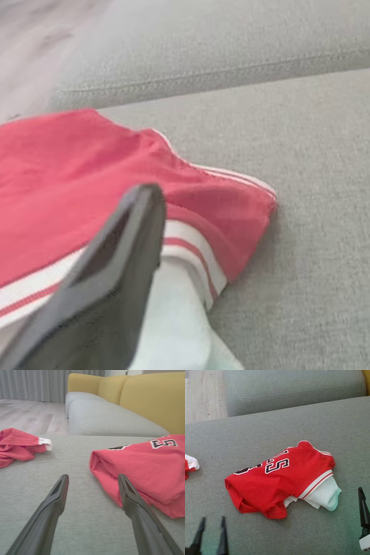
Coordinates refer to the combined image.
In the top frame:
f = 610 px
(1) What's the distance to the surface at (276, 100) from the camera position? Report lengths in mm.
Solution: I'd estimate 421 millimeters.
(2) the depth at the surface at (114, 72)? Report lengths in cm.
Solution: It's roughly 66.8 centimeters from the lens.
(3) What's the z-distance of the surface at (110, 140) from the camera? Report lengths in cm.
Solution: Approximately 27.3 centimeters.
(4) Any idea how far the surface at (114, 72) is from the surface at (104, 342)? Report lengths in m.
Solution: I'd say 0.603 meters.
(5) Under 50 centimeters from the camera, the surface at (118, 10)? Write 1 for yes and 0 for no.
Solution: 0
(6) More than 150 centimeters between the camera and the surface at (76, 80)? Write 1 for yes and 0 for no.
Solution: 0
